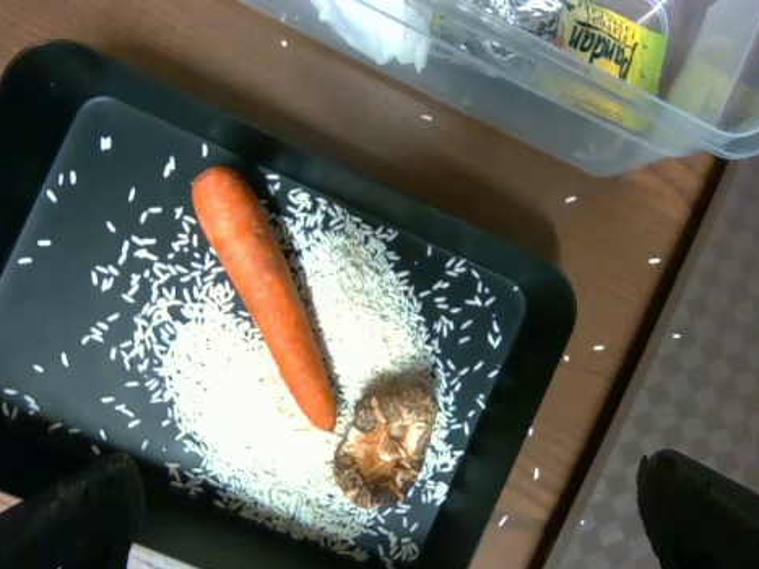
What's the span of the carrot @ (231, 217) along its longest direction in metres? Round it. Use a full sentence.
The object referred to as the carrot @ (231, 217) is roughly 0.13 m long.
0.047 m of clearance, enough for the carrot @ (231, 217)? Write 1 for yes and 0 for no.
1
Tell me the distance from the viewpoint to the carrot @ (231, 217). In metres, please. Round it. Use a full sentence.
From where the picture was taken, the carrot @ (231, 217) is about 0.24 m away.
